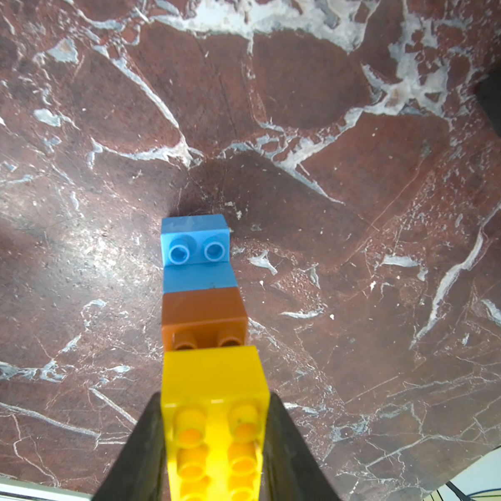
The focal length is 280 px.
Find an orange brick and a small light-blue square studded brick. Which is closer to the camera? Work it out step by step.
Orange brick: pixel (204, 317), depth ≈ 10.3 cm
Small light-blue square studded brick: pixel (196, 237), depth ≈ 12.7 cm
Depths: 10.3 < 12.7
Closer: orange brick
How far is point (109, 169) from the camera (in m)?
0.166
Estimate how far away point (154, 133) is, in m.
0.161
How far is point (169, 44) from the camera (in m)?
0.145
